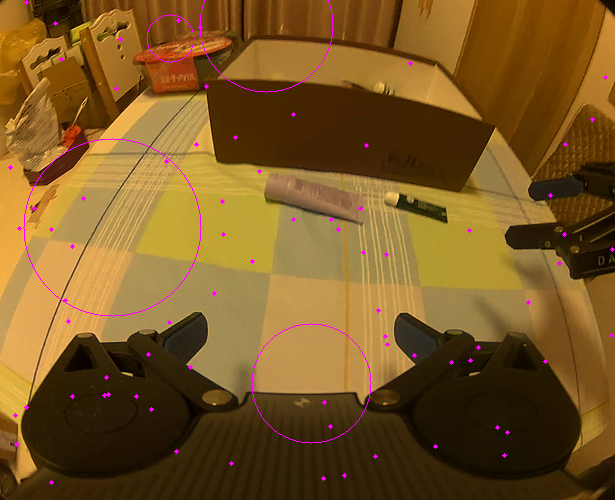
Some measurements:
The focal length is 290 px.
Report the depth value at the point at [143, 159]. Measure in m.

0.354 metres

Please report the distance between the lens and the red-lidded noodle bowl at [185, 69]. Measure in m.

0.426 metres

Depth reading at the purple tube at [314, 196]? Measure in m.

0.300 metres

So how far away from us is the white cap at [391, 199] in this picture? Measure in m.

0.319 metres

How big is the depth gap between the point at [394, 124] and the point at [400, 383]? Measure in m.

0.221 metres

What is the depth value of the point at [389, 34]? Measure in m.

1.143 metres

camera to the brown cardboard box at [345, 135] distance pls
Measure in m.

0.308 metres

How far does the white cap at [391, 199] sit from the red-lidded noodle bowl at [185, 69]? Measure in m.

0.433 metres

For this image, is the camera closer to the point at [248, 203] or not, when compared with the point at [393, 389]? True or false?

False

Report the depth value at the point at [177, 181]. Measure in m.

0.328 metres

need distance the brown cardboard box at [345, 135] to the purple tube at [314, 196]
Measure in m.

0.083 metres

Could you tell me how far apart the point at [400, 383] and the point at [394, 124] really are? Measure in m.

0.290 metres

